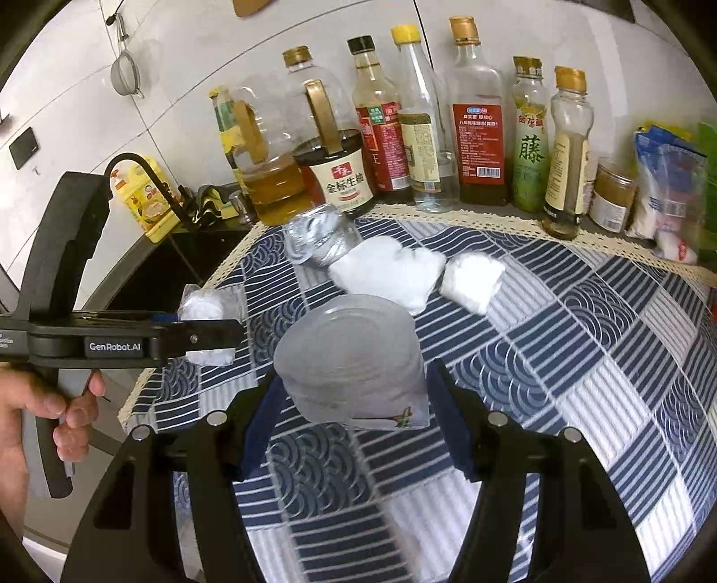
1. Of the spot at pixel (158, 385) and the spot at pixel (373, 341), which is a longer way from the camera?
the spot at pixel (158, 385)
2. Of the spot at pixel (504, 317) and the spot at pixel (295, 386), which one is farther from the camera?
the spot at pixel (504, 317)
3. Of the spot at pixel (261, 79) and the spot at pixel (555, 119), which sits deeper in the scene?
the spot at pixel (261, 79)
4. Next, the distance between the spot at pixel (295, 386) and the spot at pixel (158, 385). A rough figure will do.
approximately 29 cm
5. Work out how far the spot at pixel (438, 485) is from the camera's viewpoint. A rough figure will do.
approximately 15 cm
